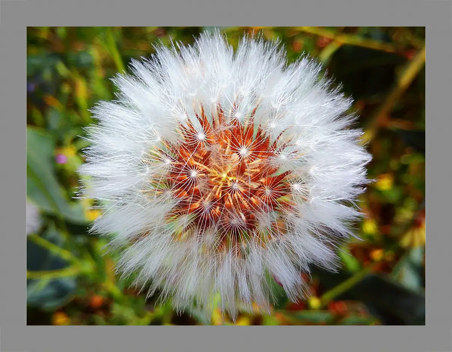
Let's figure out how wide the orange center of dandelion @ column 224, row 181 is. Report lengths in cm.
Roughly 2.2 cm.
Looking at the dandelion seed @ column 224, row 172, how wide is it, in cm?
Roughly 4.5 cm.
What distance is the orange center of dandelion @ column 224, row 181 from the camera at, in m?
Roughly 0.085 m.
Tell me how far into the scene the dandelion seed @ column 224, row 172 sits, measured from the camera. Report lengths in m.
Roughly 0.085 m.
